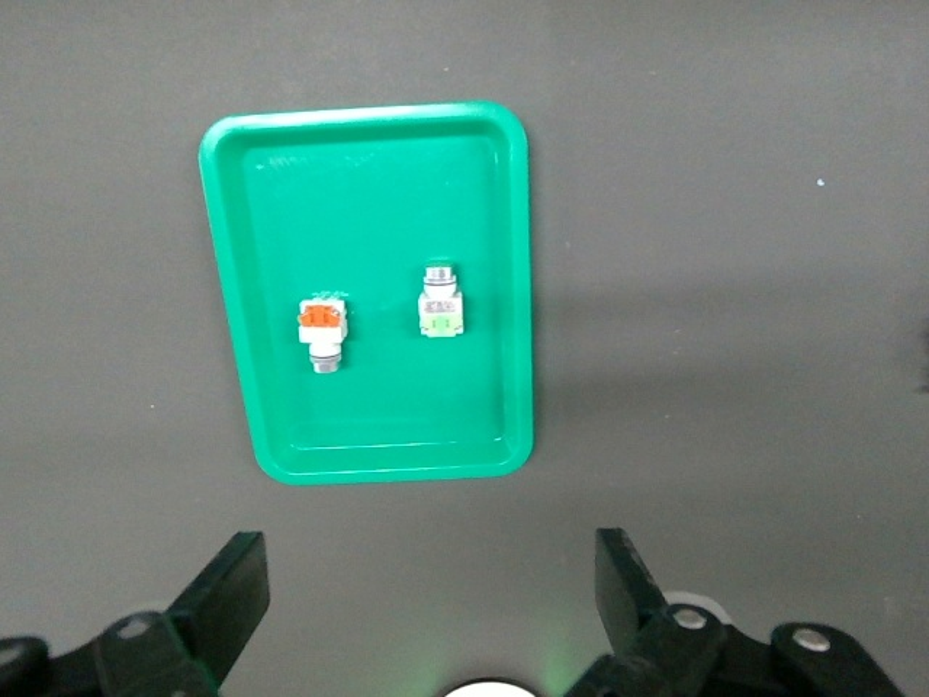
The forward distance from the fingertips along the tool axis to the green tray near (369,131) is 31 cm.
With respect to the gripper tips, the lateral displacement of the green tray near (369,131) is 7 cm left.
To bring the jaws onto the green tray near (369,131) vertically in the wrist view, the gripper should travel 22 cm up.
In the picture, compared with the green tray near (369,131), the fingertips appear lower.
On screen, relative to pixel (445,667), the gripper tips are higher.
